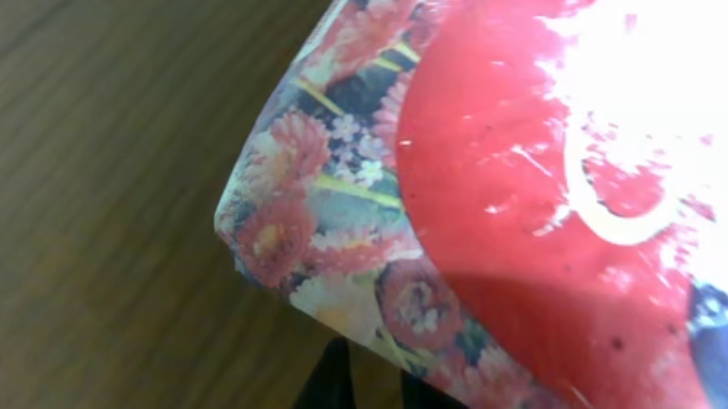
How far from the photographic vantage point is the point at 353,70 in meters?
0.07

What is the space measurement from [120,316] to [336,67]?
87mm

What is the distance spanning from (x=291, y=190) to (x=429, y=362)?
3.1 cm

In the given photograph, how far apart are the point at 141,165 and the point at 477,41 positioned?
9.5 centimetres

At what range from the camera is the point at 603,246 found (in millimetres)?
62

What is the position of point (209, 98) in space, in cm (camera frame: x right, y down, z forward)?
(-4.2, -2.9, 12.8)

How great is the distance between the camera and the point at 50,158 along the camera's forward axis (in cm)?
12.5

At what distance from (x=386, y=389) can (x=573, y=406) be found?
0.196 feet

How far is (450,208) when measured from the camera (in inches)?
2.56

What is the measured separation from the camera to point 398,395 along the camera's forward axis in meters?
0.11

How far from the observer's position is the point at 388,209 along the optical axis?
0.218 feet

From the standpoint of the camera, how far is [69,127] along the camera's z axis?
12.7 centimetres

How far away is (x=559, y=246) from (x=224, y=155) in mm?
90

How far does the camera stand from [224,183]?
0.406 feet

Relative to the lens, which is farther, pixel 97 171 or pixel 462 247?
pixel 97 171

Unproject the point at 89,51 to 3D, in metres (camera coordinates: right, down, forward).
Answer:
(-0.076, -0.043, 0.131)

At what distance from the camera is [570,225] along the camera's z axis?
63 mm

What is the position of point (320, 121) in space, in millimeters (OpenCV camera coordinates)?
(-6, -12, 71)

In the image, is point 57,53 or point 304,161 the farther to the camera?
point 57,53

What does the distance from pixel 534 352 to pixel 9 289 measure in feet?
0.41
